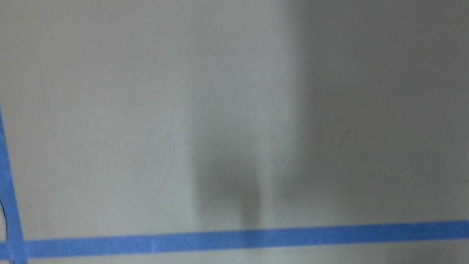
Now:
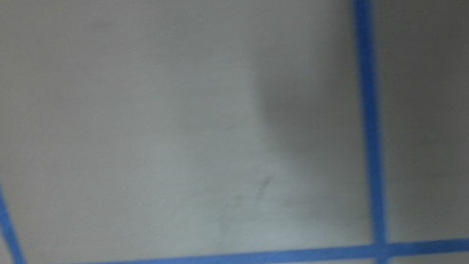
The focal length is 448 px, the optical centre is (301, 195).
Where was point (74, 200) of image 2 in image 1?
[95, 150]
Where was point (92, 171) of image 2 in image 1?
[121, 112]
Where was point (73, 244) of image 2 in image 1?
[87, 209]
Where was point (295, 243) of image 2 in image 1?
[373, 216]
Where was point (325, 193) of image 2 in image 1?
[416, 150]
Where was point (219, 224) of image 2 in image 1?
[277, 188]
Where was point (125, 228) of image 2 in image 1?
[156, 190]
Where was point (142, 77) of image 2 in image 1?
out of view
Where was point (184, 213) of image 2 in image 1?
[234, 171]
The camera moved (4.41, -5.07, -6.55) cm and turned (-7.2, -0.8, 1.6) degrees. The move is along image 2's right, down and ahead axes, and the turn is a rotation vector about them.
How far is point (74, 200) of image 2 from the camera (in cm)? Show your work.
Same point in image 1: (95, 150)
Lens distortion: small
With the camera's turn undone = (95, 150) rotated by (7.2, 0.8, -1.6) degrees = (97, 98)
Shift in y = 98 - 200 = -102 px
Pixels from centre = 98 - 195 = -97 px
Depth = (focal length * move down - pixels from centre * move ahead) / shift = (448 * (-5.07) - (-97) * (-6.55)) / (-102) = (-2271.36 - 635.35) / (-102) = -2906.71 / (-102) = 28.5 cm
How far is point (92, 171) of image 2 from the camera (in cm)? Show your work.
Same point in image 1: (121, 112)
Lens distortion: small
With the camera's turn undone = (121, 112) rotated by (7.2, 0.8, -1.6) degrees = (120, 58)
Shift in y = 58 - 171 = -113 px
Pixels from centre = 58 - 195 = -137 px
Depth = (focal length * move down - pixels from centre * move ahead) / shift = (448 * (-5.07) - (-137) * (-6.55)) / (-113) = (-2271.36 - 897.35) / (-113) = -3168.71 / (-113) = 28.0 cm
